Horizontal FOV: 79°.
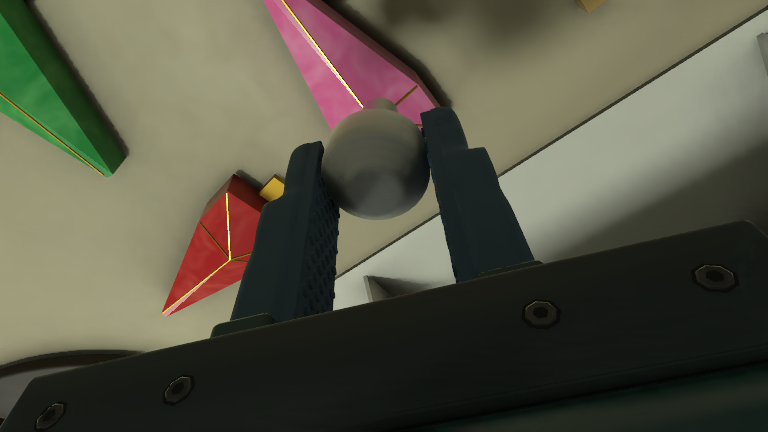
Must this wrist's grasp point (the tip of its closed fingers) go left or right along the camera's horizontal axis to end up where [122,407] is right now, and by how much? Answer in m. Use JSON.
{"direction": "left", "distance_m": 0.035}

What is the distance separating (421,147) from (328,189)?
0.097 ft

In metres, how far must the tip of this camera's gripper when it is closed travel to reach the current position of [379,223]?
0.145

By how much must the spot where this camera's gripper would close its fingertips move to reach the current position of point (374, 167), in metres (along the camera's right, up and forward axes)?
(-0.001, -0.008, -0.027)

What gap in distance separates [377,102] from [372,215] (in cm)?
4.7

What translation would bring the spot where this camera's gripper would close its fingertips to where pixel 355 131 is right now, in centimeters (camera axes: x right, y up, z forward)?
(-0.6, 0.2, -2.5)

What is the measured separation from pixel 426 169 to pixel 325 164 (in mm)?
29

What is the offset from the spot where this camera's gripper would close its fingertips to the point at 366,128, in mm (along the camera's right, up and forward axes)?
(-3, 3, -25)

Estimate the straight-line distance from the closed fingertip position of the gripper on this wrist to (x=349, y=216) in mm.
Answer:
141

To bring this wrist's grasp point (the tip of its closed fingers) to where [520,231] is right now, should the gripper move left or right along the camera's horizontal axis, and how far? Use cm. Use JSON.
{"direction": "right", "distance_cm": 2.8}

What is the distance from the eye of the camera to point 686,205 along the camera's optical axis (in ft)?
0.959

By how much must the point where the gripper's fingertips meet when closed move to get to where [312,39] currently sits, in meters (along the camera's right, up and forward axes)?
(-0.029, 0.056, 0.050)

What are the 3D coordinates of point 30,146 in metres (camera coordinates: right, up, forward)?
(-0.191, 0.037, 0.252)

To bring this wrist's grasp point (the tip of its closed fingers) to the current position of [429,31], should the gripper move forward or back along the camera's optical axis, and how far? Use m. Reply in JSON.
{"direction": "forward", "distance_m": 0.074}

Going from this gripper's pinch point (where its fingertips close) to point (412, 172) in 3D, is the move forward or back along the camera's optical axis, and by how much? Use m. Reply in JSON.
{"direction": "back", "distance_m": 0.023}

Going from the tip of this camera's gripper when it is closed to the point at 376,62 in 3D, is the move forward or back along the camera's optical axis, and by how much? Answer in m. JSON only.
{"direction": "forward", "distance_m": 0.062}

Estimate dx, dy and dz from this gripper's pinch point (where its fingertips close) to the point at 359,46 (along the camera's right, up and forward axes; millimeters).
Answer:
(-9, 55, 58)

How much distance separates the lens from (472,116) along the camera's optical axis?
9.95 inches

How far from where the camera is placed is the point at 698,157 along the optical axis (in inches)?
10.68

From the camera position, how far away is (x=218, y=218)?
0.854ft
